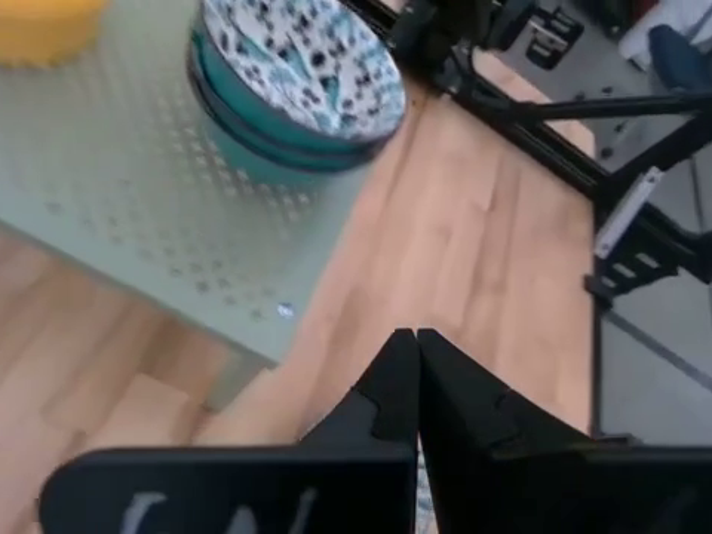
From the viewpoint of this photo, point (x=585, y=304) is 25.7in away.
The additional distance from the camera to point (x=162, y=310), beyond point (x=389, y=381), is 6.8in.
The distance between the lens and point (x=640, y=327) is 83.3in.
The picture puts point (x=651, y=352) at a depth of 81.5in.
